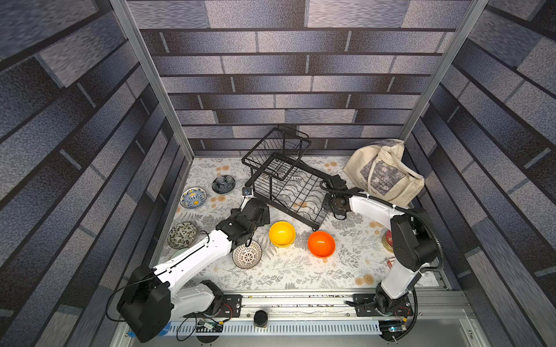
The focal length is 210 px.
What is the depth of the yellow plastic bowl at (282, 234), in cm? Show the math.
Opposite edges: (268, 234), (295, 234)
True span ~ 11.5 cm
Apparent span = 295 - 268 = 27 px
Distance from the camera = focal length * true span / apparent span = 210 * 11.5 / 27 = 89.4 cm
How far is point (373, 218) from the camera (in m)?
0.593
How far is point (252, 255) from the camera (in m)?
0.861
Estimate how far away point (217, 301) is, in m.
0.659
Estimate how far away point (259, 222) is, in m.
0.666
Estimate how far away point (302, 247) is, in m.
0.896
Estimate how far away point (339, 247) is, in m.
0.899
